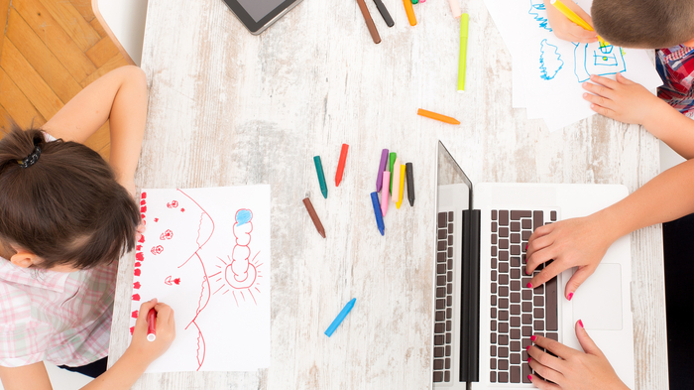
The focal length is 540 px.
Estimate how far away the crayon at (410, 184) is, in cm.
93.5
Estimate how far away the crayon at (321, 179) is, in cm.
94.4
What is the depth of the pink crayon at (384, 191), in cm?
93.6
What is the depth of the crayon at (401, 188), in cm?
93.7
